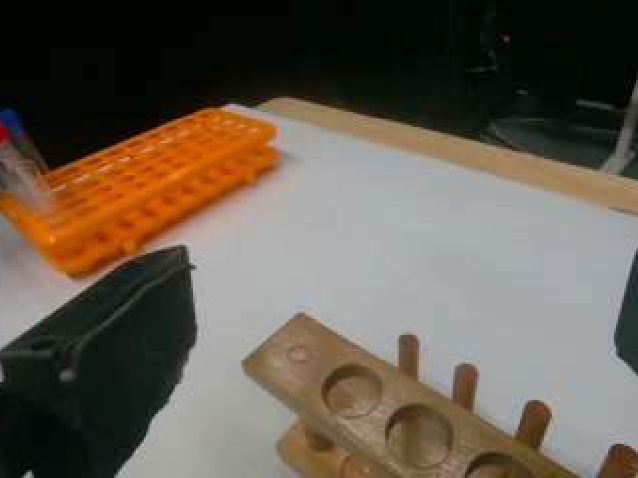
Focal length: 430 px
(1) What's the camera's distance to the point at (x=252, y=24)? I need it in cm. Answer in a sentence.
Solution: From the lens, the point at (x=252, y=24) is about 144.0 cm away.
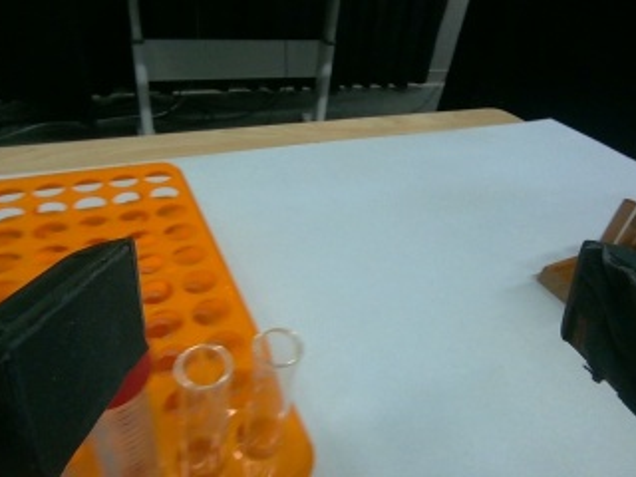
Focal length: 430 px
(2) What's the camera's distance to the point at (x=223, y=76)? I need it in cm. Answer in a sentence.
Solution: From the lens, the point at (x=223, y=76) is about 176.0 cm away.
